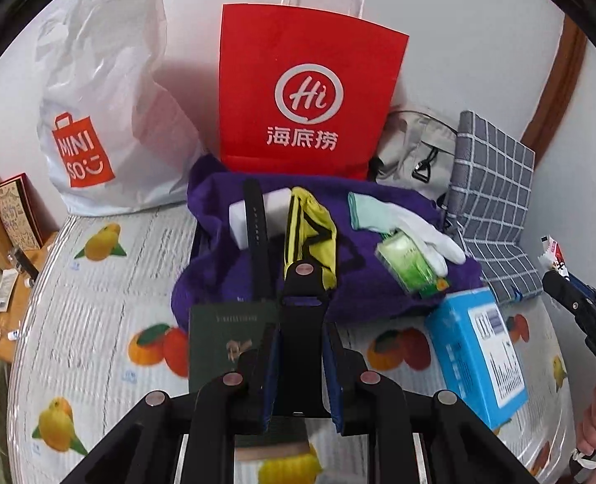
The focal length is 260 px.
Quick check: how far is the white glove located at (411, 225) from the fruit-print table cover located at (96, 330)? -> Straight line: 15.9in.
How far from the white plastic bag located at (104, 114) is the black strap located at (302, 304)? -> It's about 10.3in.
Range to the white plastic bag located at (104, 114)? -> It's 7.0in away.
the camera and the green packet located at (407, 261) more than 6.7in apart? -> Yes.
